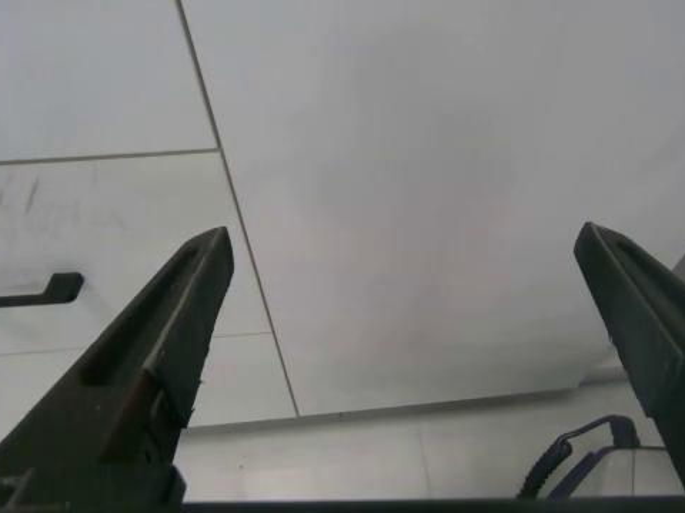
From where this photo was taken, how far away is the spot at pixel <180, 287>?
1) 7.3 cm
2) 5.1 cm
3) 10.4 cm
Answer: 3)
How much more distant than the spot at pixel <73, 104> is the spot at pixel <552, 180>?
1) 3.6 cm
2) 27.2 cm
3) 7.1 cm
4) 13.9 cm
Answer: 3)
dist the spot at pixel <357, 318> to the spot at pixel <30, 138>?
1) 138.4 cm
2) 300.0 cm
3) 29.5 cm
4) 63.9 cm
Answer: 3)
What's the 3D distance the spot at pixel <180, 287> to the spot at pixel <240, 318>?
1) 35.4 cm
2) 16.8 cm
Answer: 1)
Which one is deeper in the image, the spot at pixel <30, 138> or the spot at pixel <109, 235>?
1) the spot at pixel <109, 235>
2) the spot at pixel <30, 138>
Answer: 1)
So how far away from us is the spot at pixel <357, 318> in this picture?
1) 22.6 cm
2) 46.6 cm
3) 32.5 cm
4) 15.8 cm
Answer: 2)
Estimate how far from the lens the spot at pixel <240, 318> is.
1) 44.9 cm
2) 20.3 cm
3) 13.7 cm
4) 30.2 cm
Answer: 1)
